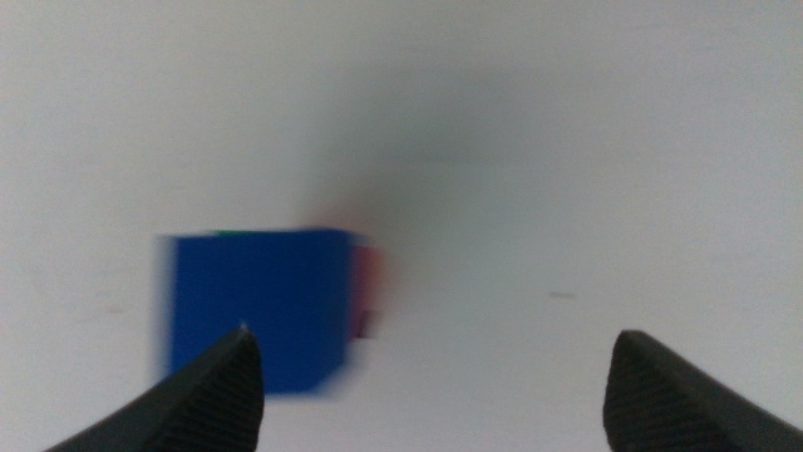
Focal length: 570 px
Give the distance from the end effector fingertips to the blue cube at (x=256, y=309). In cm, please. Answer in JSON. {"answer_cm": 8.1}
